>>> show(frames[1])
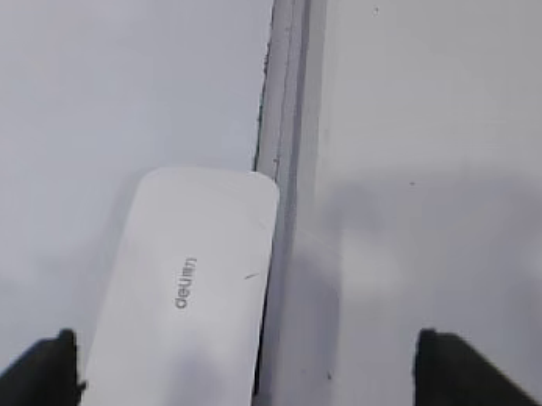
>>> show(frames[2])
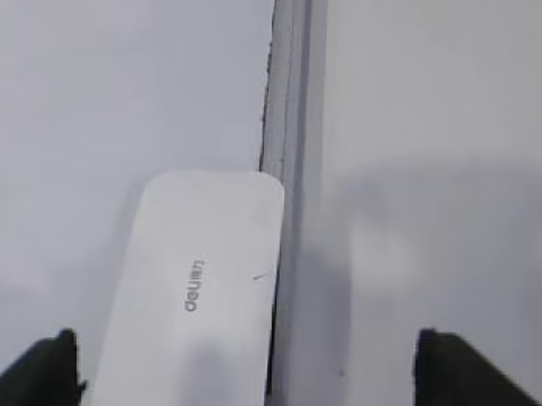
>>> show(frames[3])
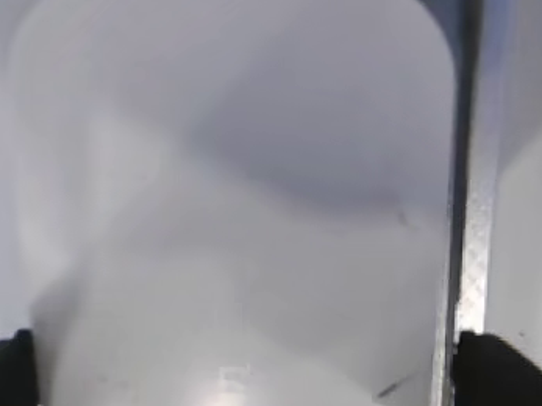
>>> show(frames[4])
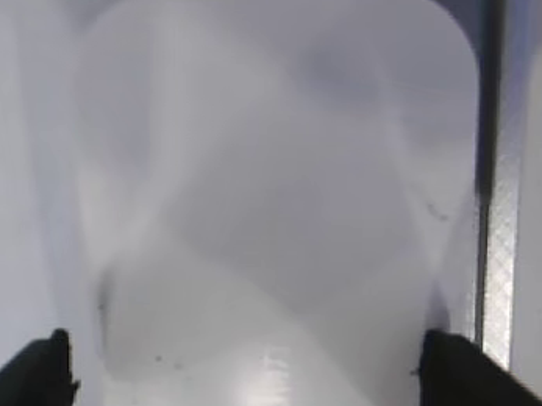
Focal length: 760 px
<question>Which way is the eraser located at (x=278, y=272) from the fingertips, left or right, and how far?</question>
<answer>Right: 6 mm</answer>
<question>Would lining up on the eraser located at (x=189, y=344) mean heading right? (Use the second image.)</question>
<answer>No</answer>
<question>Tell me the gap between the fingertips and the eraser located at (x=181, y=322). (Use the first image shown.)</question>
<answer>Around 169 mm</answer>
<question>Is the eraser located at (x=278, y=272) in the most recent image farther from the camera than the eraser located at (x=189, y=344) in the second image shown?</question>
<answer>No</answer>
